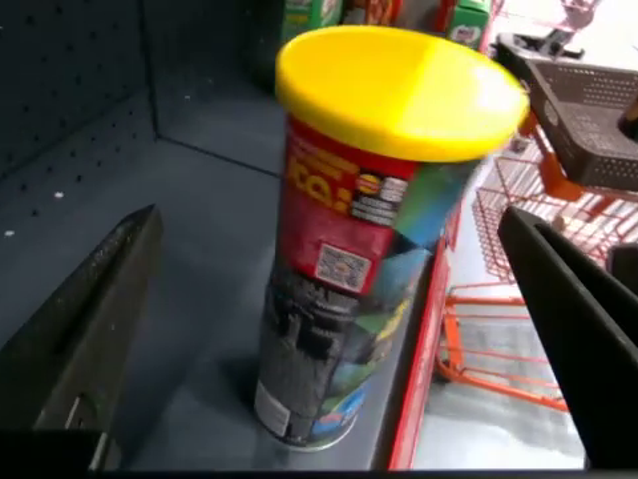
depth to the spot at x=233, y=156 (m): 0.42
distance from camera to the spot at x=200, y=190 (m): 0.37
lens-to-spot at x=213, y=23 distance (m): 0.46
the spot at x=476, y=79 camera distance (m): 0.13
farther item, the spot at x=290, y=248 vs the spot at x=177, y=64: spot at x=177, y=64
